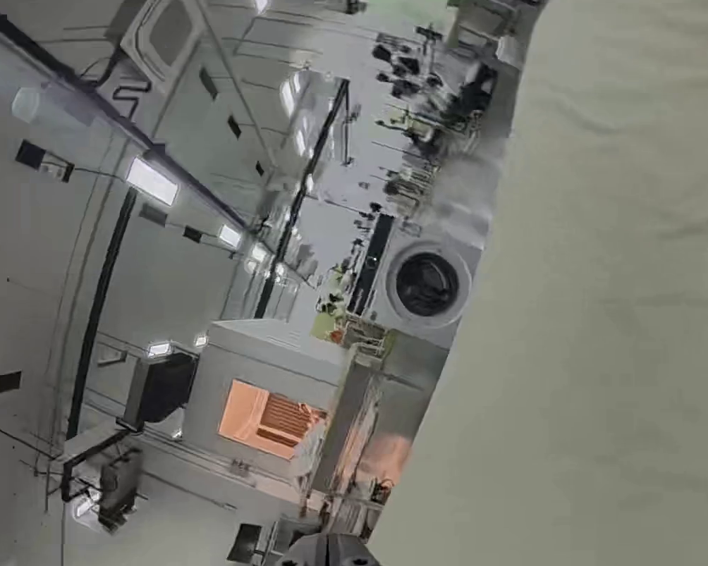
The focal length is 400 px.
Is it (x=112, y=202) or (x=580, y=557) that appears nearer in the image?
(x=580, y=557)

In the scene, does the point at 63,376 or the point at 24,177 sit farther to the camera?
the point at 63,376

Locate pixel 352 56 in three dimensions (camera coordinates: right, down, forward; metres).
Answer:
(0.045, -4.114, 6.567)

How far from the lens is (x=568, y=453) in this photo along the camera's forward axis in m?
0.345

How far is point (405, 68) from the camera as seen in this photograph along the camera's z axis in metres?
4.646

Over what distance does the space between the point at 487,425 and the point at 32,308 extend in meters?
6.377

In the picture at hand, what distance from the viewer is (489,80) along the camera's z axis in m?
4.423

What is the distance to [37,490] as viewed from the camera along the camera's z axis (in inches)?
193.01

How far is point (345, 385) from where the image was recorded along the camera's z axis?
6.519 feet

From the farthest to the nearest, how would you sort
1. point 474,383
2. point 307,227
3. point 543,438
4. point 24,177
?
point 307,227 > point 24,177 > point 474,383 > point 543,438

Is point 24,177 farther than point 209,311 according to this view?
No

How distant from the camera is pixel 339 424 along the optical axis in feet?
6.451

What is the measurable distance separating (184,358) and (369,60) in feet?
20.168

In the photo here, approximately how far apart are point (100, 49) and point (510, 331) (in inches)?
247.12

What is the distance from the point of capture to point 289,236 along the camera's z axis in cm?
936.8

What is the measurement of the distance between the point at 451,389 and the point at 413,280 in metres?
1.455

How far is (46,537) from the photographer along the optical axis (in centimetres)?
506.8

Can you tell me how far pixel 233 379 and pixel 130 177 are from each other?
13.728 feet

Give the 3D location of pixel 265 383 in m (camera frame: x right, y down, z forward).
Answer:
(-1.559, 1.741, 6.741)

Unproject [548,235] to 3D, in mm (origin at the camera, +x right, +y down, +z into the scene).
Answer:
(309, -87, 596)

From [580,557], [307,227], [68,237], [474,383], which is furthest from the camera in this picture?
[307,227]

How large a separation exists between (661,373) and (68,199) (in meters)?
6.605

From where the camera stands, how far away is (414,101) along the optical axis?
5945 millimetres
